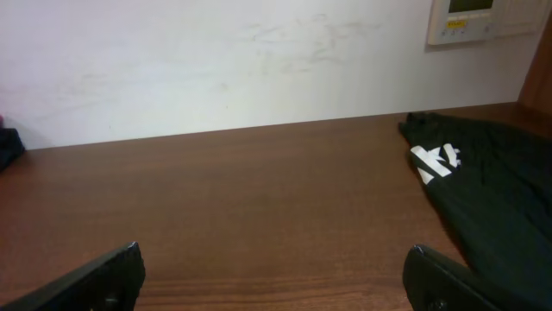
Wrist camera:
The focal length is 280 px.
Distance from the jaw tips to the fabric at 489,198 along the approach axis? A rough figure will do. 23 cm
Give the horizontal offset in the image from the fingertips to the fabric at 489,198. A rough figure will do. right by 27 cm
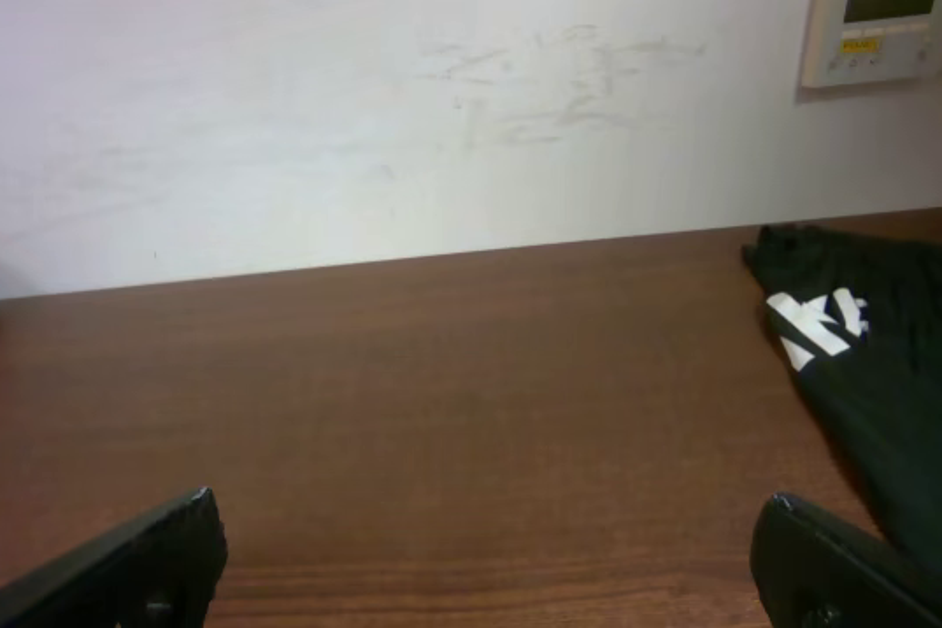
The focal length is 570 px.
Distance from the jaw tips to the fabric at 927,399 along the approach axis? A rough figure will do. 23 cm
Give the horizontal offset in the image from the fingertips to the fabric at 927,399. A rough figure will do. right by 27 cm
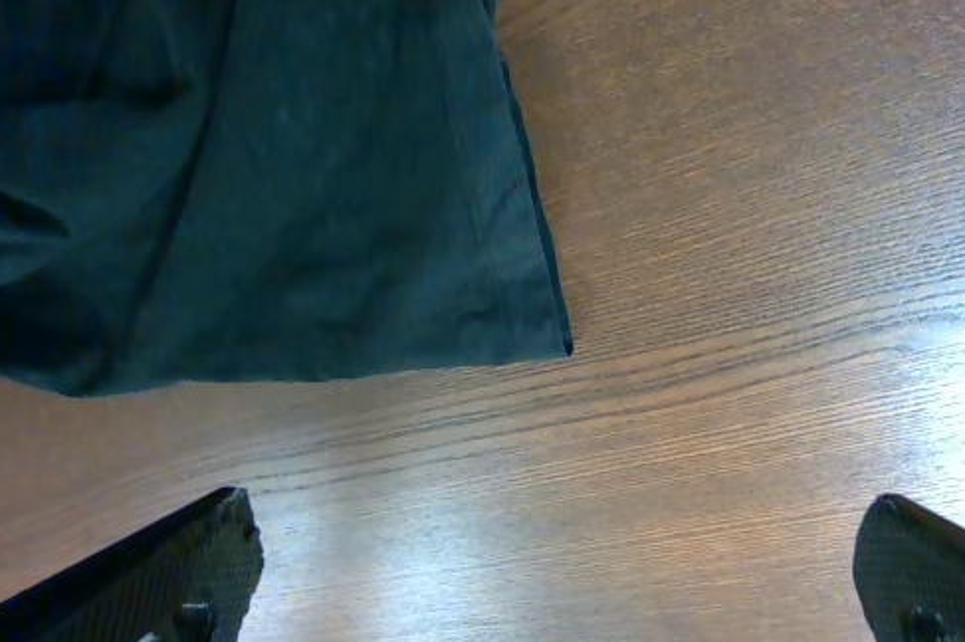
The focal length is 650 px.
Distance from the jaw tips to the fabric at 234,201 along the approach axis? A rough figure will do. 21 cm
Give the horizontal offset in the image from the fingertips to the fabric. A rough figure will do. left by 15 cm
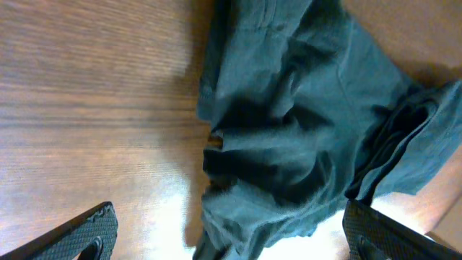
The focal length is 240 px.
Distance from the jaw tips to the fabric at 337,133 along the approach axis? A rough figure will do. 14 cm
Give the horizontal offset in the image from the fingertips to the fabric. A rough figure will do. right by 11 cm
